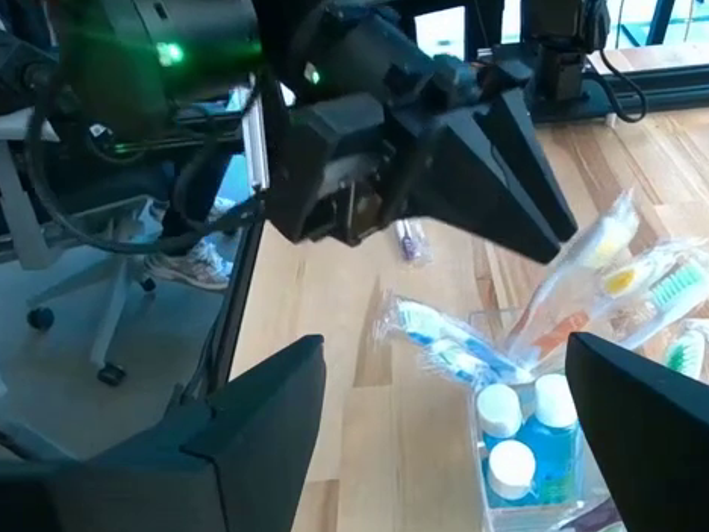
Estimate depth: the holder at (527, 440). roughly 25.4cm
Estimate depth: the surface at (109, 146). roughly 66.3cm
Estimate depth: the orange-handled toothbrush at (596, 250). roughly 23.3cm
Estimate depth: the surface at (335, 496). roughly 33.1cm
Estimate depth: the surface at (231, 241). roughly 177.3cm
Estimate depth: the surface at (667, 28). roughly 233.2cm
